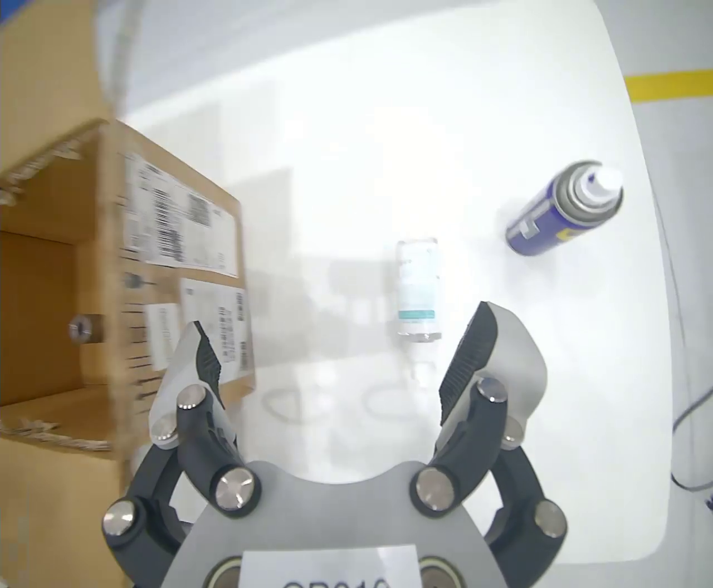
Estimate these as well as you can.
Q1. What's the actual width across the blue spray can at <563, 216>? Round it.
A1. 0.04 m or so.

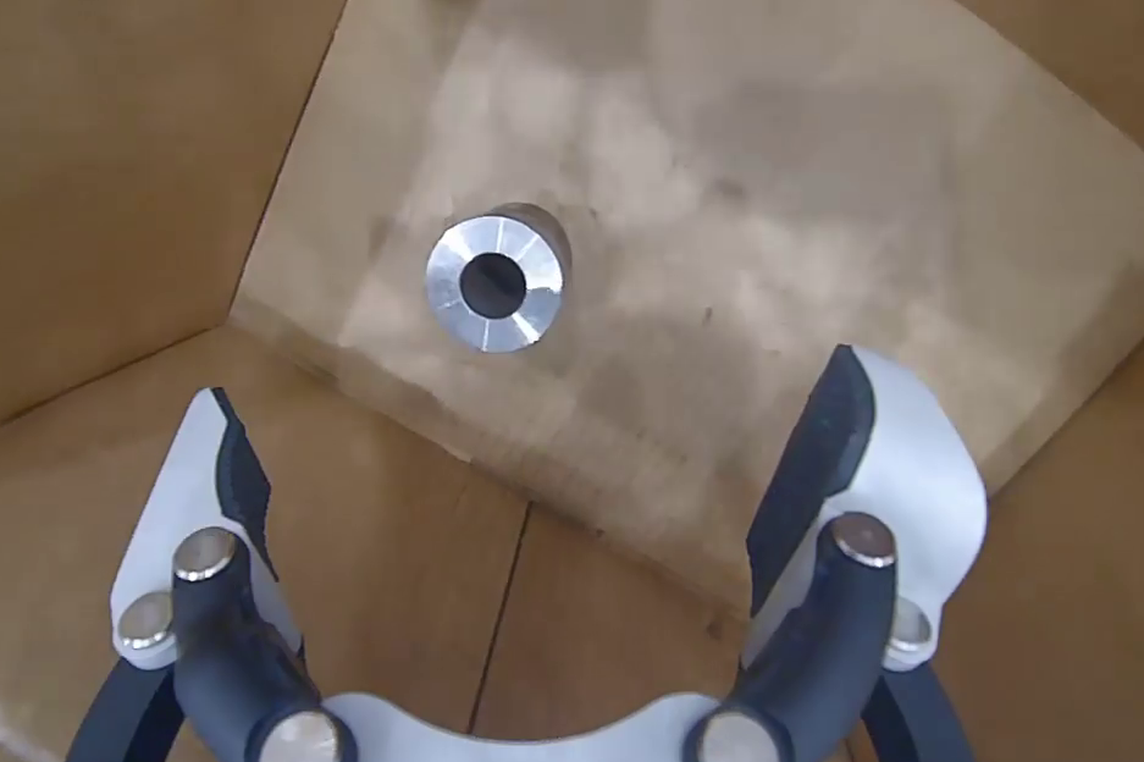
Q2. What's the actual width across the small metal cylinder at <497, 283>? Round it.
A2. 0.04 m or so.

